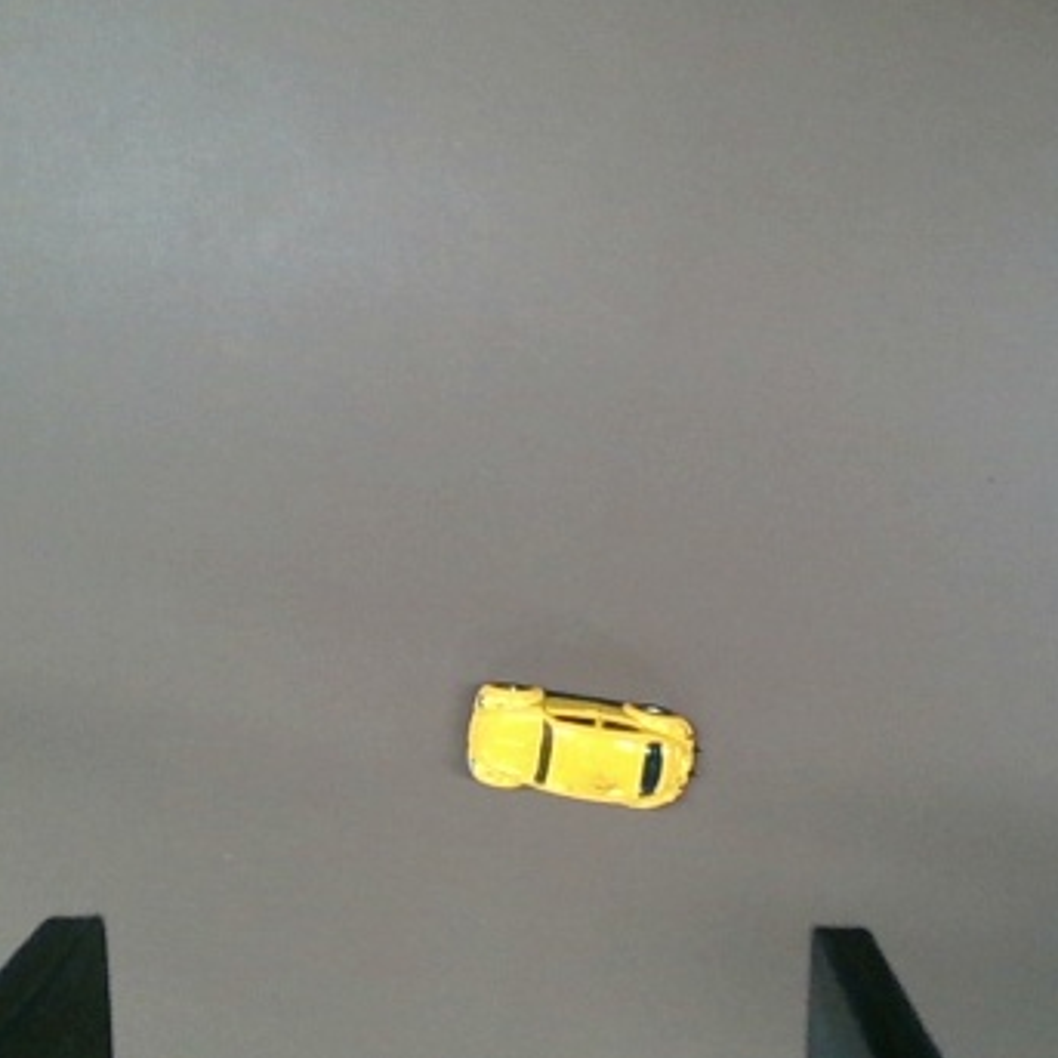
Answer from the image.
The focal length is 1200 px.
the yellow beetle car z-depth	54.3 cm
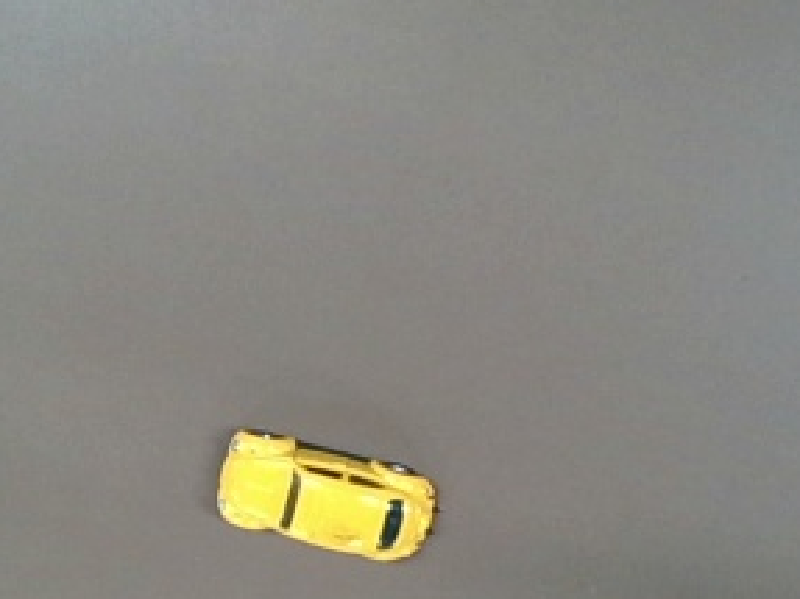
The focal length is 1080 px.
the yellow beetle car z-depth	51.1 cm
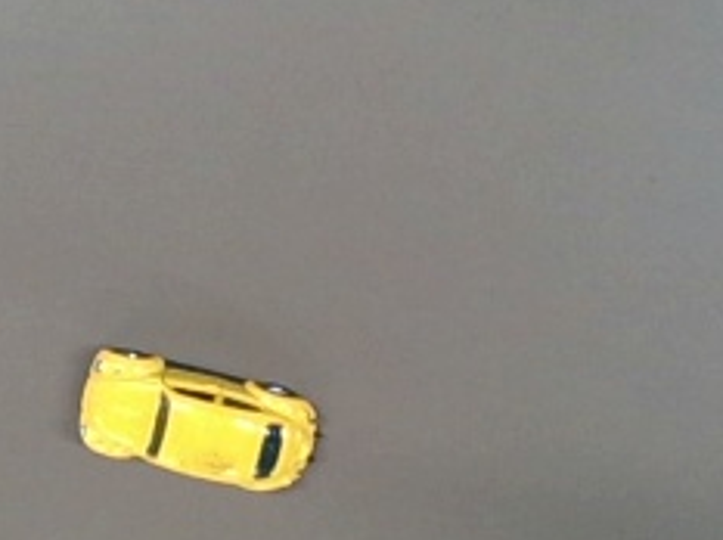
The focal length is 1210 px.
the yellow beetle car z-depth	52.1 cm
